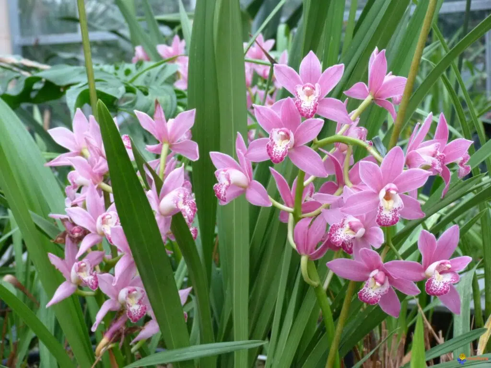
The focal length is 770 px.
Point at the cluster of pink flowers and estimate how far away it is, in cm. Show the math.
Pixel: (351, 180)
Edge pixels: (247, 53), (459, 310)
Apparent size = sqrt((459 - 247)^2 + (310 - 53)^2) = 333 px
Physical size ≈ 23.5 cm
Distance = focal length * physical size / apparent size = 770 * 23.5 / 333 = 54.3 cm
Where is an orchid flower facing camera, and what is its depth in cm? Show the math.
Pixel: (375, 280)
Edge pixels: (338, 258), (416, 294)
Apparent size = sqrt((416 - 338)^2 + (294 - 258)^2) = 86 px
Physical size ≈ 6.1 cm
Distance = focal length * physical size / apparent size = 770 * 6.1 / 86 = 54.6 cm
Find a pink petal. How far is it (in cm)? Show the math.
Pixel: (349, 269)
Edge pixels: (326, 263), (369, 274)
Apparent size = sqrt((369 - 326)^2 + (274 - 263)^2) = 44 px
Physical size ≈ 3.1 cm
Distance = focal length * physical size / apparent size = 770 * 3.1 / 44 = 54.2 cm
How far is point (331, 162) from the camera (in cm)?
58.5
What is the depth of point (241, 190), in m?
0.554
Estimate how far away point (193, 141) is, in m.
0.635
